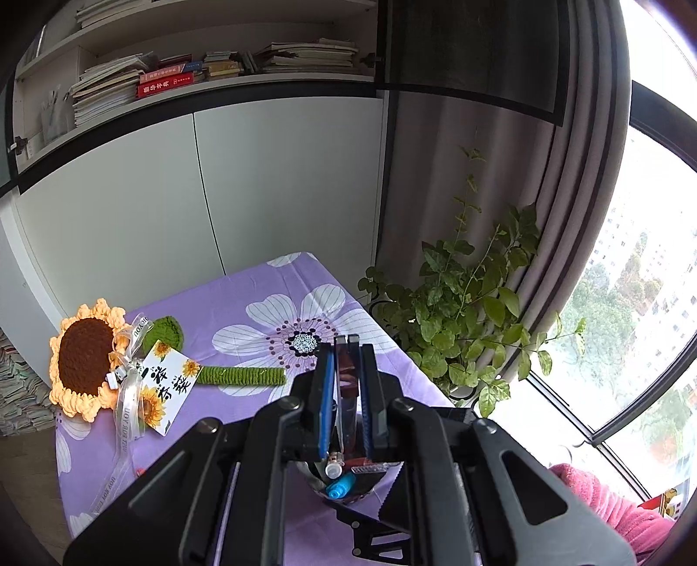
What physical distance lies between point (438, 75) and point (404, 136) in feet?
0.863

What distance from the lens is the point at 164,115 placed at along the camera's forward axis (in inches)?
15.16

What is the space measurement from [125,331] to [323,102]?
660 mm

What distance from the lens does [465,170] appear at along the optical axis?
2.033ft

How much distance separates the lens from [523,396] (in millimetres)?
912

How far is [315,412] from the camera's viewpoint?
0.247 ft

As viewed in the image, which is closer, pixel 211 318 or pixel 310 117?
pixel 211 318

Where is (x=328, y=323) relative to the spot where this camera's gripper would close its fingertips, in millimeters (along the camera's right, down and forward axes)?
(-33, 24, 271)

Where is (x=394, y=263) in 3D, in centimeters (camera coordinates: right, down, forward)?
(17.2, -8.2, 101.4)

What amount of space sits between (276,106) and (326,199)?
0.319 m

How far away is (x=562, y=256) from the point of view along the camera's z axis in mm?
477

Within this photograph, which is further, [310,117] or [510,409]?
[510,409]

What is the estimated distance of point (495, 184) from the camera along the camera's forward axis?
56.1cm

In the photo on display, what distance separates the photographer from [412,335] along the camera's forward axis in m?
0.664

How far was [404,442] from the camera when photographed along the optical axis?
0.222ft

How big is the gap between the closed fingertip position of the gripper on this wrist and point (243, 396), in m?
0.240

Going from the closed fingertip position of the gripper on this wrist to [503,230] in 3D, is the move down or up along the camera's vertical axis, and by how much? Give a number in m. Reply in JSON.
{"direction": "up", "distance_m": 0.163}

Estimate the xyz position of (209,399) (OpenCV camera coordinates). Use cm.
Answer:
(-18.1, 14.7, 28.8)

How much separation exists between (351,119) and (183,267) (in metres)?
0.609

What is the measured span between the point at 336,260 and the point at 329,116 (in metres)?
0.483

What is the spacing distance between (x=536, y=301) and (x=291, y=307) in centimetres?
60.1

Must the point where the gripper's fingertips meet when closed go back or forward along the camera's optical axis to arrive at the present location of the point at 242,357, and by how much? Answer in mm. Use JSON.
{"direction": "forward", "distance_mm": 213}

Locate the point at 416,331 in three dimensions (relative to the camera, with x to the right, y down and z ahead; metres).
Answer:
(0.156, 0.111, 0.613)

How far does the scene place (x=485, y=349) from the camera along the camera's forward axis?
2.099ft

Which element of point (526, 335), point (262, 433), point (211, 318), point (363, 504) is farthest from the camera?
point (526, 335)

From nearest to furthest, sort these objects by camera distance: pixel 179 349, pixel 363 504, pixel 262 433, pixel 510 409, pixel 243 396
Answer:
pixel 262 433 < pixel 363 504 < pixel 243 396 < pixel 179 349 < pixel 510 409

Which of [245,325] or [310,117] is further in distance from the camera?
[310,117]
